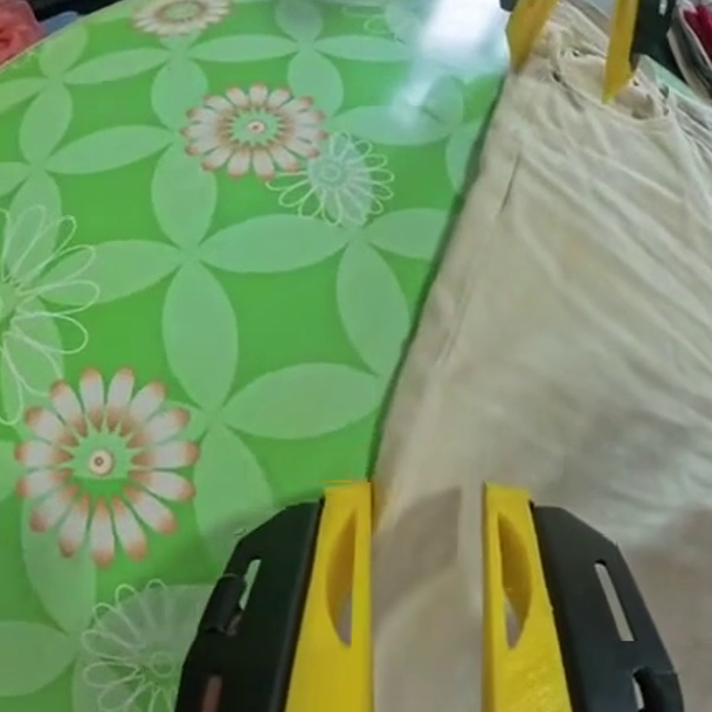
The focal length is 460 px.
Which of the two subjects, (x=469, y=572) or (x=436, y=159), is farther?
(x=436, y=159)

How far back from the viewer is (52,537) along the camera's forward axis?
0.587 ft

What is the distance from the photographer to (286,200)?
0.860 feet

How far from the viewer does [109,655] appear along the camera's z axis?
0.165 meters

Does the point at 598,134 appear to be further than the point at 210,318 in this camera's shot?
Yes

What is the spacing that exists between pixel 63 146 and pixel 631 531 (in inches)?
16.15

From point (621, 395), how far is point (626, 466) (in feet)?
0.143

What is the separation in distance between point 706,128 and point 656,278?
0.823 ft

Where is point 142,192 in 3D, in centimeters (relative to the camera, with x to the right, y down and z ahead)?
(-11.8, -9.7, 24.8)

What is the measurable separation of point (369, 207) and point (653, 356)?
0.652ft

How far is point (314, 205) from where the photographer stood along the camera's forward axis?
0.867ft

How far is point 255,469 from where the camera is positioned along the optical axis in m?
0.208

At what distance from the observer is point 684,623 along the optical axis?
0.206 m

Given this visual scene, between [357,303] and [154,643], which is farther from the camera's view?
[357,303]

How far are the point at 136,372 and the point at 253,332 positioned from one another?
6.0 centimetres

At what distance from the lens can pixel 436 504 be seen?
0.700ft

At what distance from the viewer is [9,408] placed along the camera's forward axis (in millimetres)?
195

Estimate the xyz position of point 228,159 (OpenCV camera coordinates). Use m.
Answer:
(-0.074, -0.117, 0.265)

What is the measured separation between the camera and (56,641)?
0.531 ft

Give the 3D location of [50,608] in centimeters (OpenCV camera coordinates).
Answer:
(-14.6, 10.3, 16.7)

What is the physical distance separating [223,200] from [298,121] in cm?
7.7
